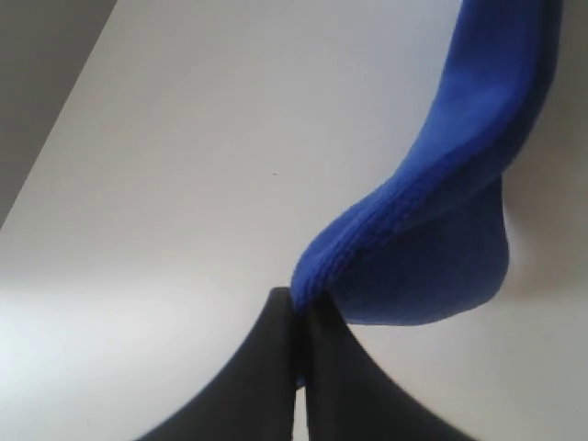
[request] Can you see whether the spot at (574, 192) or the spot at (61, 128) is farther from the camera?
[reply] The spot at (61, 128).
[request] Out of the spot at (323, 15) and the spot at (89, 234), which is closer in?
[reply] The spot at (323, 15).
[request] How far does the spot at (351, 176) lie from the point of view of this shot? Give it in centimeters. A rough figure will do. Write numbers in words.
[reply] Forty-two centimetres.
